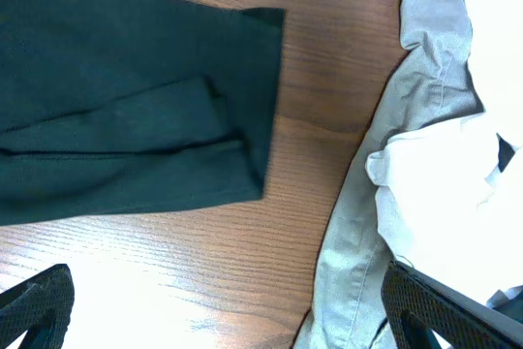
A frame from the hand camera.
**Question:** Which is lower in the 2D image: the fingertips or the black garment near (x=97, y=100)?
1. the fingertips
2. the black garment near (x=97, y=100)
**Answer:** 1

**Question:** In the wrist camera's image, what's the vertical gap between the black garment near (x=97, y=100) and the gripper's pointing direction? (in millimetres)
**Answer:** Up by 15 millimetres.

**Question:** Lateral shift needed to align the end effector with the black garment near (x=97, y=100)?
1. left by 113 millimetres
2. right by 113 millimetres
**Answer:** 1

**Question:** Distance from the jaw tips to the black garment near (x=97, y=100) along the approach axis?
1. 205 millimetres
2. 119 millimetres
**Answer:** 1

